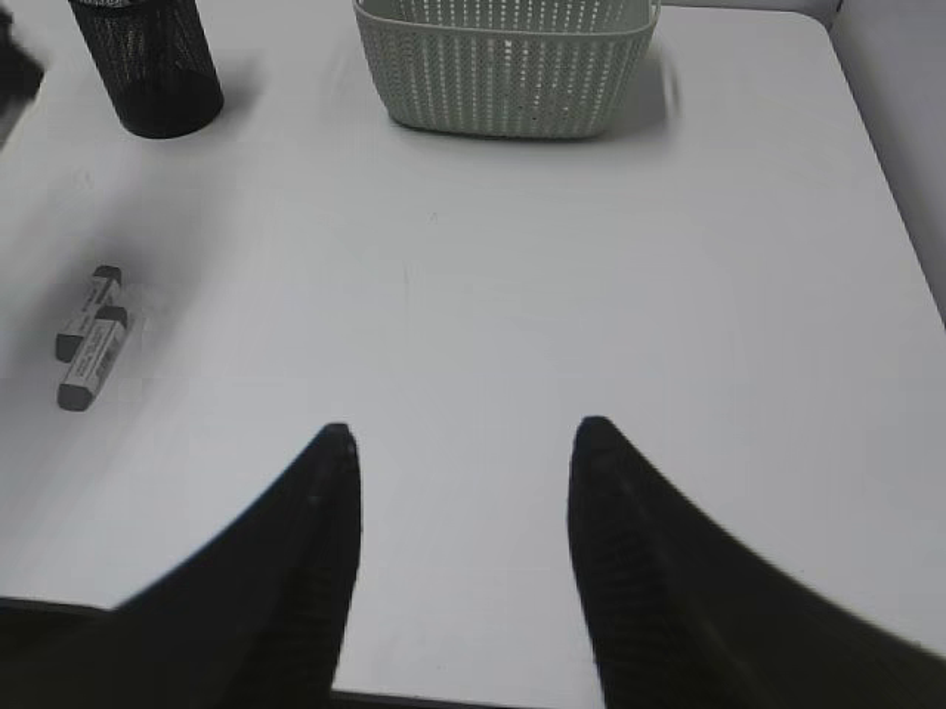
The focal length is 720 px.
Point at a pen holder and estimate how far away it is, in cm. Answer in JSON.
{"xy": [147, 67], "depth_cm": 49.4}
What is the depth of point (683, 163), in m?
0.522
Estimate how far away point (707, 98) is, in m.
0.570
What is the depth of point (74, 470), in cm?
36.8
